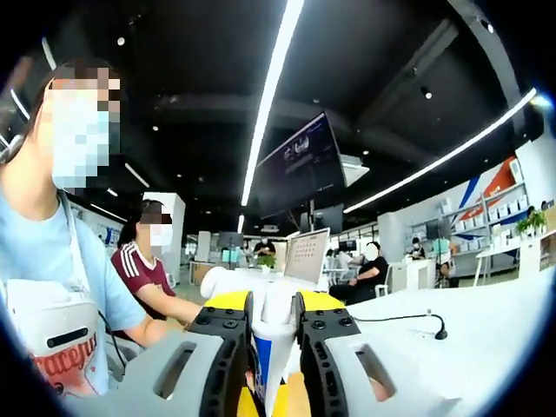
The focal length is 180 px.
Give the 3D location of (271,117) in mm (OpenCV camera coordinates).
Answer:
(-60, -1355, 2495)

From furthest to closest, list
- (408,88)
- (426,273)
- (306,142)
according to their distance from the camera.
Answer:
(426,273), (408,88), (306,142)

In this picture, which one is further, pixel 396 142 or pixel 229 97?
pixel 396 142

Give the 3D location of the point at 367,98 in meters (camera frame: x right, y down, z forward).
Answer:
(1.347, -1.611, 2.080)

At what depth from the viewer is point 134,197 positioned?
4.50 meters

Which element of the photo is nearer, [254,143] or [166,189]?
[254,143]

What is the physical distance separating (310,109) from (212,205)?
13.699 ft

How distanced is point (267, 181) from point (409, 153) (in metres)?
3.49

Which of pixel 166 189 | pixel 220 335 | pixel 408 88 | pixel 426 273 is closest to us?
pixel 220 335

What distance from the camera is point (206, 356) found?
4.3 cm

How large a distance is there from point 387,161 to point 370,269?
2.42 m

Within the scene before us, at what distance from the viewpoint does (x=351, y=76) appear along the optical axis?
178.7cm

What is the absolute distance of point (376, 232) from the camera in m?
5.30

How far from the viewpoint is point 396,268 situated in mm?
2680

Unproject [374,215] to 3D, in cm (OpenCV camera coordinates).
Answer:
(331.9, 23.0, 551.8)

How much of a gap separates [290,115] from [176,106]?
5.549 feet

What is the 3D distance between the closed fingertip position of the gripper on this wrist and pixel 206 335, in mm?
83

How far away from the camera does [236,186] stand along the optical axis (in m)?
4.50

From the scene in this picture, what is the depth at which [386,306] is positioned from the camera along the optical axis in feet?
2.03

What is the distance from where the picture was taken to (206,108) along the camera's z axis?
2.19 metres

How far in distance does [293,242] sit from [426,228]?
3600 mm

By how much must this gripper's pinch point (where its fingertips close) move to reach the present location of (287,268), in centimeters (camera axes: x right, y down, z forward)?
(5.4, 25.7, 79.6)

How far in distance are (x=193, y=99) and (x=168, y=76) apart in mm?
565

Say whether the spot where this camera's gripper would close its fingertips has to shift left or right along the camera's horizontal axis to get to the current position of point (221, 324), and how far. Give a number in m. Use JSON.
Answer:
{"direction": "left", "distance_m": 0.034}

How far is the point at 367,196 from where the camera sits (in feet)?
15.28

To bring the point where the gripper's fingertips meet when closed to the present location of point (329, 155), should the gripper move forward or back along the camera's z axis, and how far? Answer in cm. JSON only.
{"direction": "forward", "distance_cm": 55.5}

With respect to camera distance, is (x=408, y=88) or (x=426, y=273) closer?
(x=408, y=88)
